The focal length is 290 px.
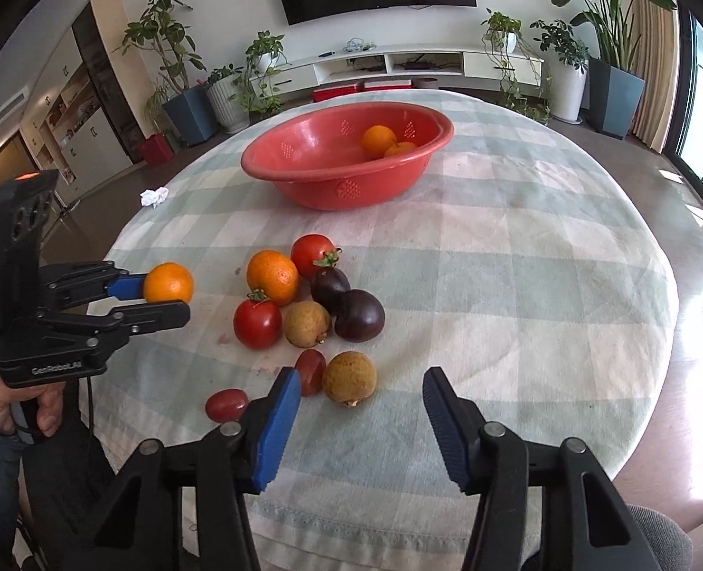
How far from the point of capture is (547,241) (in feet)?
0.633

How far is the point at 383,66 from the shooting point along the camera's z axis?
5.596 ft

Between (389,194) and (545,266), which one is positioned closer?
(545,266)

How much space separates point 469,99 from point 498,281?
44.0 centimetres

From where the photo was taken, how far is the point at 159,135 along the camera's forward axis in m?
2.031

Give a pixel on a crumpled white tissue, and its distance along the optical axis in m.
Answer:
[154,197], 0.376 m

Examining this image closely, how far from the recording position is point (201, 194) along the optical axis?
35.5 centimetres

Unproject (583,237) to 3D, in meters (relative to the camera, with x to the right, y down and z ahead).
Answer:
(0.198, -0.045, 0.189)

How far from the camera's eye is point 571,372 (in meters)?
0.130

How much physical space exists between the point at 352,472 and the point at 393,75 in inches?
85.31

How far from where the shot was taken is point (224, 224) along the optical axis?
0.938ft

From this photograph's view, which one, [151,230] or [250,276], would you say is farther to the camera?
[151,230]

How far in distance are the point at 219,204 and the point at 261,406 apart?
11.89 inches

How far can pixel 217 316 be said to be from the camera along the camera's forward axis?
20.5 centimetres

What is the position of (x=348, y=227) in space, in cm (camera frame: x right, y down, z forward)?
(-0.3, -4.9, 24.0)

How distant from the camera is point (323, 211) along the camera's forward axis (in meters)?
0.261

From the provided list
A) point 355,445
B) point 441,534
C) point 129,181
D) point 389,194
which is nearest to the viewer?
point 441,534

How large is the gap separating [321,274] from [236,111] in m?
2.434
